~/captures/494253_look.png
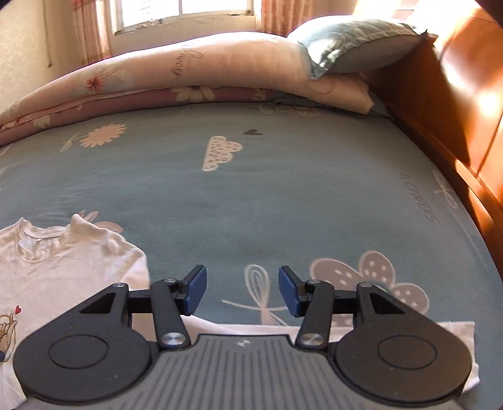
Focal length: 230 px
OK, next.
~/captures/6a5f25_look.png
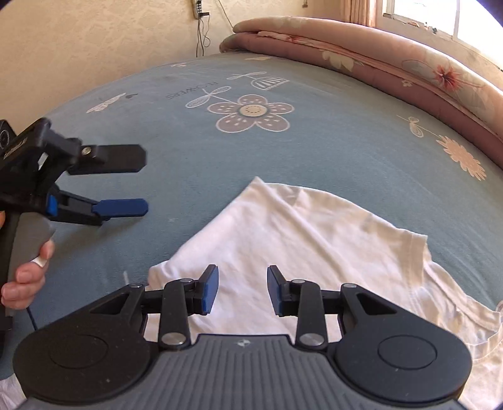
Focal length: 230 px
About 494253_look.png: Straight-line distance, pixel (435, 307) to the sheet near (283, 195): twenty-seven centimetres.
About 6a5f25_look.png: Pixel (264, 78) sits fifty-five centimetres from the camera.
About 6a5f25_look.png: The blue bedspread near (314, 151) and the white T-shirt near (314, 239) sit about sixteen centimetres from each other.
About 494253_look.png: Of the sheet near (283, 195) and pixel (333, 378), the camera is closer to pixel (333, 378).
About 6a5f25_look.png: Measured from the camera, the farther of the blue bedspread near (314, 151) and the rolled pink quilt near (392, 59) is the rolled pink quilt.
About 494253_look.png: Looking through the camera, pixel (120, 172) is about forty-one centimetres away.
